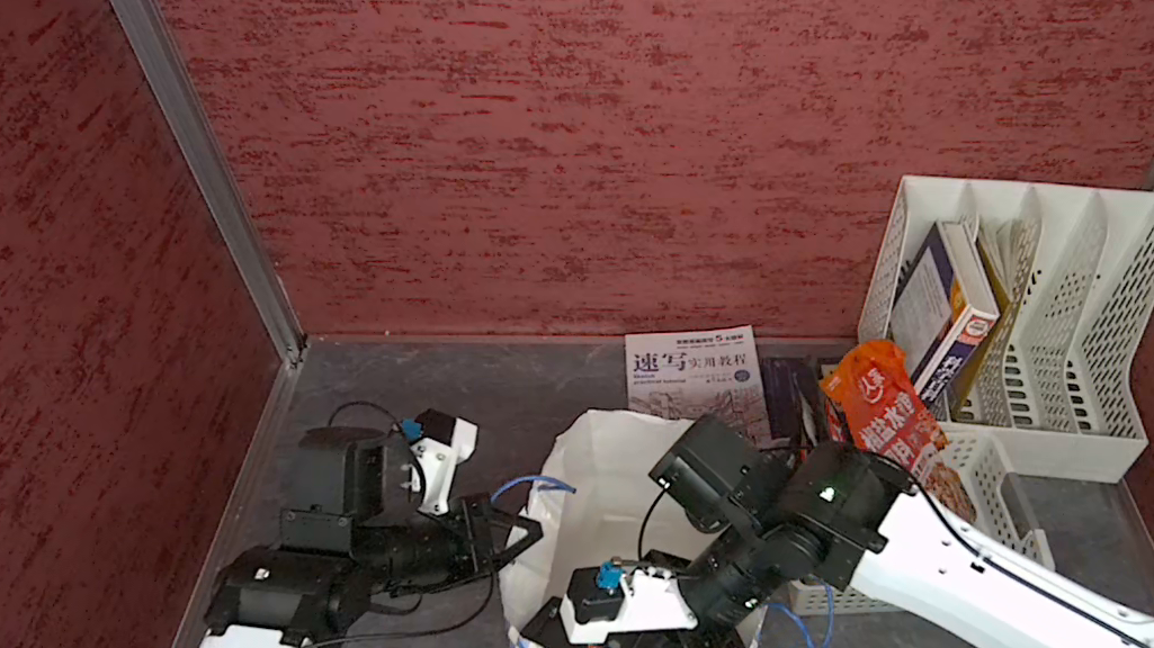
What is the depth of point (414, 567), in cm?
61.9
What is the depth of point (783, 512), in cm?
49.8
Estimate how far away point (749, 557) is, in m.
0.538
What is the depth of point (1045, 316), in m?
1.164
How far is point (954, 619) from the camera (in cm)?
48.0
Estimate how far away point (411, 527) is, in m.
0.643
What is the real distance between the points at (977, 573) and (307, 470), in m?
0.435
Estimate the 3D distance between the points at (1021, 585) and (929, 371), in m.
0.579
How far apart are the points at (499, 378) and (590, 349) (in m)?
0.143
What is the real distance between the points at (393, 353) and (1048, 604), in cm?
99.4
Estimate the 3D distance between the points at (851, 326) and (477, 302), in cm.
57.1
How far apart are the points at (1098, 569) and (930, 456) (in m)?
0.262
